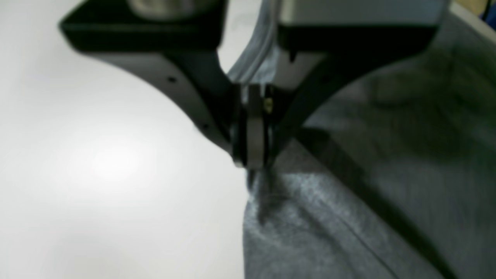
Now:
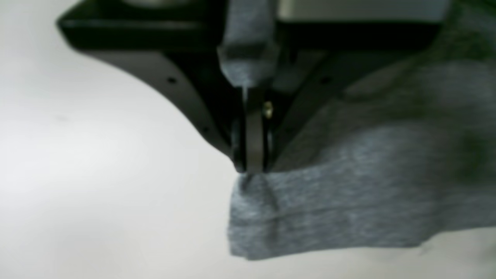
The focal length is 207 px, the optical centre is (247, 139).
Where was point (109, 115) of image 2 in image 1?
[192, 158]
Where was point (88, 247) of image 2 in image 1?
[169, 243]
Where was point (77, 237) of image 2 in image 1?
[163, 236]
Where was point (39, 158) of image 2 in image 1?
[147, 181]
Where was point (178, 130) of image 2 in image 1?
[232, 171]
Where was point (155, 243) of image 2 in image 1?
[211, 247]
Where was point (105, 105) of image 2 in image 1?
[190, 151]
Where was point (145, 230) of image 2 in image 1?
[205, 236]
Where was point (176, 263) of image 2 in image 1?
[223, 263]
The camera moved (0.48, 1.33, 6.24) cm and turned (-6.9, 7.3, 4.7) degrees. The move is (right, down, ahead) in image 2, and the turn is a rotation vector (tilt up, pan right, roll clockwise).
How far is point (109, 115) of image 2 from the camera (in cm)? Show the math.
Same point in image 1: (192, 158)
Lens distortion: small
Without the rotation = (192, 158) rotated by (6.9, -7.3, -4.7) degrees = (164, 139)
Parallax in x = 164 - 109 = 55 px
Pixels from centre = 164 - 247 = -83 px
Depth = (focal length · move right - pixels from centre · move ahead) / parallax = (207 · 0.48 - (-83) · 6.24) / 55 = (99.36 - (-517.92)) / 55 = 617.28 / 55 = 11.2 cm
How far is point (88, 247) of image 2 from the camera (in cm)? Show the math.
Same point in image 1: (169, 243)
Lens distortion: small
Without the rotation = (169, 243) rotated by (6.9, -7.3, -4.7) degrees = (150, 225)
Parallax in x = 150 - 88 = 62 px
Pixels from centre = 150 - 247 = -97 px
Depth = (focal length · move right - pixels from centre · move ahead) / parallax = (207 · 0.48 - (-97) · 6.24) / 62 = (99.36 - (-605.28)) / 62 = 704.64 / 62 = 11.4 cm
